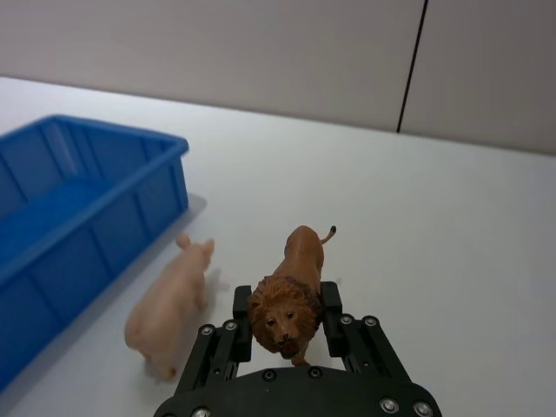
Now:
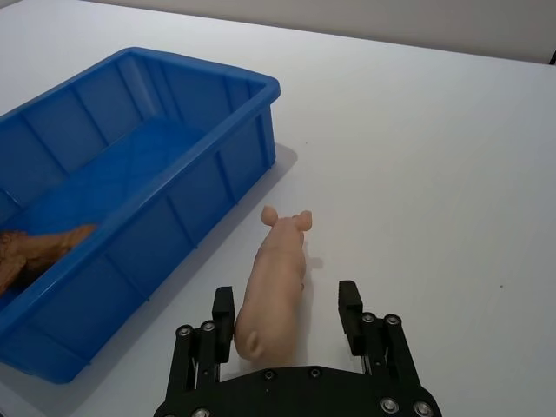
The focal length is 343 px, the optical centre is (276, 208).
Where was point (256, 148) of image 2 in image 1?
[170, 193]
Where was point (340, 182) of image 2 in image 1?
[243, 220]
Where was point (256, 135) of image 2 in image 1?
[169, 183]
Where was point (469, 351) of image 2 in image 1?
hidden
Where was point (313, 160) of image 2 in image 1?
[220, 204]
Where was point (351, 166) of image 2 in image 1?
[252, 207]
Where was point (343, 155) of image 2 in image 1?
[245, 200]
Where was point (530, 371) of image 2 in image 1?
hidden
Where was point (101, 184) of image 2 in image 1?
[19, 234]
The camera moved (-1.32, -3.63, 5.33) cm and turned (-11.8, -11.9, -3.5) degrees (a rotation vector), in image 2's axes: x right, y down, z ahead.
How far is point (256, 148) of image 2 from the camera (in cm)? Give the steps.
In image 1: (170, 193)
Lens distortion: small
With the camera's turn undone = (170, 193) rotated by (11.8, 11.9, 3.5) degrees = (246, 118)
Parallax in y = 118 - 148 = -30 px
Pixels from centre = 118 - 208 = -90 px
Depth = (focal length · move down - pixels from centre · move ahead) / parallax = (343 · (-3.63) - (-90) · 5.33) / (-30) = (-1245.09 - (-479.7)) / (-30) = -765.39 / (-30) = 25.5 cm
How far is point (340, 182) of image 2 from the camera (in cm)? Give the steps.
In image 1: (243, 220)
Lens distortion: small
With the camera's turn undone = (243, 220) rotated by (11.8, 11.9, 3.5) degrees = (316, 149)
Parallax in y = 149 - 182 = -33 px
Pixels from centre = 149 - 208 = -59 px
Depth = (focal length · move down - pixels from centre · move ahead) / parallax = (343 · (-3.63) - (-59) · 5.33) / (-33) = (-1245.09 - (-314.47)) / (-33) = -930.62 / (-33) = 28.2 cm
